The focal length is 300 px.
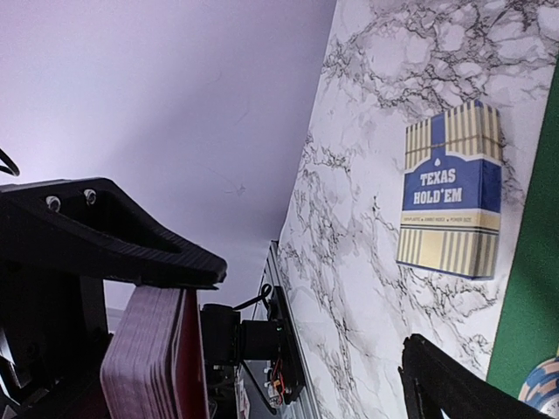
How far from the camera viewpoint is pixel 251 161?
52.9cm

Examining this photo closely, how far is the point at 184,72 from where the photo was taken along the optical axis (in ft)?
1.456

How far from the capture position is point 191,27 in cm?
41.2

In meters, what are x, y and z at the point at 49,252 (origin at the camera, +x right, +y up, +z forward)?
(-0.068, -0.014, 0.073)

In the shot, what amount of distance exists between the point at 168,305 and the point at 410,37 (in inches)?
10.23

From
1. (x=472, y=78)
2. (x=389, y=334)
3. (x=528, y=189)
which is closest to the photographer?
(x=528, y=189)

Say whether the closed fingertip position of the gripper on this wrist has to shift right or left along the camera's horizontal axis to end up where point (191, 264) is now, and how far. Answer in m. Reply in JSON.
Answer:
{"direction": "left", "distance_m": 0.026}

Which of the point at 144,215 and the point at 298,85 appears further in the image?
the point at 298,85

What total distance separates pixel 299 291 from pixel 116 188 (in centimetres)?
33.0

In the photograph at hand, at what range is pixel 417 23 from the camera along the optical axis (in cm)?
19.8

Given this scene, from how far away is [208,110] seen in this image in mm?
479

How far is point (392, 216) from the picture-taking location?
0.222 metres

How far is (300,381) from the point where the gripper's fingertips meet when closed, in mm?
298

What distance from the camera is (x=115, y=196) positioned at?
11.5 centimetres

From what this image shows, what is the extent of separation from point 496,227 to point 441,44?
136mm

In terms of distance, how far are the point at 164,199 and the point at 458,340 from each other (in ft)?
1.694

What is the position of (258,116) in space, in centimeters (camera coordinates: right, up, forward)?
(-2.3, 15.4, 49.4)

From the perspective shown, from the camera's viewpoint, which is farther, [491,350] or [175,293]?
[491,350]

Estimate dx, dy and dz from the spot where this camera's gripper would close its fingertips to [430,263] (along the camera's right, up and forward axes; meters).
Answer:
(0.084, 0.022, 0.053)

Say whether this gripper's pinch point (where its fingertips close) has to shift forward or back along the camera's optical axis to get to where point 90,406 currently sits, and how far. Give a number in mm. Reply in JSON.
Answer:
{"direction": "back", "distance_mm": 37}

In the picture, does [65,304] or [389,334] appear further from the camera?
[389,334]

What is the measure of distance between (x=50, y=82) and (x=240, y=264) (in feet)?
1.728

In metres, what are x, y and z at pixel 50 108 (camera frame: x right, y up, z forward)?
(-0.405, 0.180, 0.425)

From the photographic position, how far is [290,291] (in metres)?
0.445

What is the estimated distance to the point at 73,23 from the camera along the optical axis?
0.366 meters

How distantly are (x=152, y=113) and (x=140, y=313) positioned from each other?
18.66 inches

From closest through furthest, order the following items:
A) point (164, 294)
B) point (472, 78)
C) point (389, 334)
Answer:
point (164, 294) → point (472, 78) → point (389, 334)
